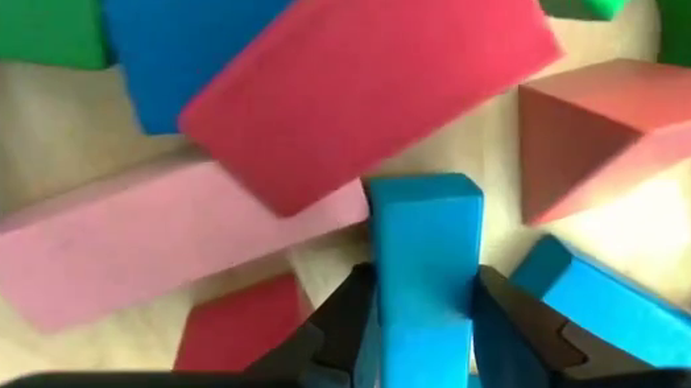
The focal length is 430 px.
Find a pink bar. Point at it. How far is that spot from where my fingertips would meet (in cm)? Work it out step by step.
Where the fingertips would meet: at (425, 280), depth ≈ 10.9 cm
Pink bar: at (158, 251), depth ≈ 8.8 cm
Ahead = object depth - fingertip depth = 8.8 - 10.9 = -2.1 cm
Right of the fingertips ≈ -5.7 cm
Down from the fingertips ≈ -0.9 cm
Straight-line distance = √(ahead² + right² + down²) = √((-2.1)² + (-5.7)² + (-0.9)²) = 6.1 cm
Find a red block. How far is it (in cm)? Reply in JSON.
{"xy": [368, 81], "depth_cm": 6.7}
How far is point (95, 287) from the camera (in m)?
0.09
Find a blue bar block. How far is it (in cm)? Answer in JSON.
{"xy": [421, 284], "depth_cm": 9.8}
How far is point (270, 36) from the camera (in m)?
0.07
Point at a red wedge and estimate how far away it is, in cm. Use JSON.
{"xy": [619, 133], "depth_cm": 7.4}
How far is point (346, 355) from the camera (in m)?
0.06
